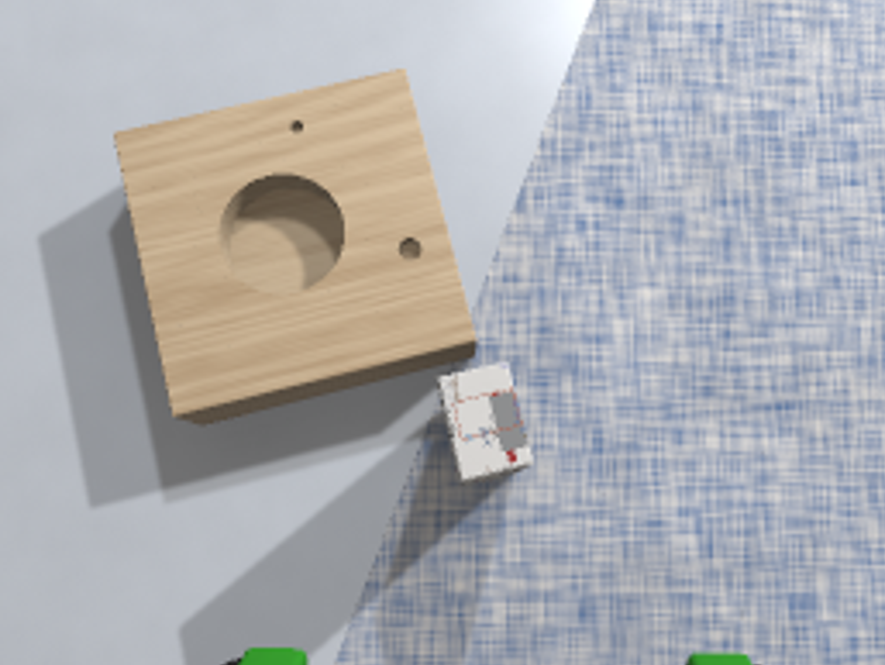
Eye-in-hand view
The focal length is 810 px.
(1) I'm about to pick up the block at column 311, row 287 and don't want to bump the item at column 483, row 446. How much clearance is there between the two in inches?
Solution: 0.8
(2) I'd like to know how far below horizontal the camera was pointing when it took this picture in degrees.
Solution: 78
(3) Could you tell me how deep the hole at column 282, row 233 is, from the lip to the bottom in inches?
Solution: 0.7
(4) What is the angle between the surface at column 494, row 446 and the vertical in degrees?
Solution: 90
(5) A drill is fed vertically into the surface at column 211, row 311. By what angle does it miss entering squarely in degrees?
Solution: 0
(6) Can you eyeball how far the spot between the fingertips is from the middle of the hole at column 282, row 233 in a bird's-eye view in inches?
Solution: 6.4
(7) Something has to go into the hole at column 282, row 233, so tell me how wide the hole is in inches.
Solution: 2.1
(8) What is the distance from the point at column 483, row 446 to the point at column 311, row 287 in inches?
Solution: 4.5
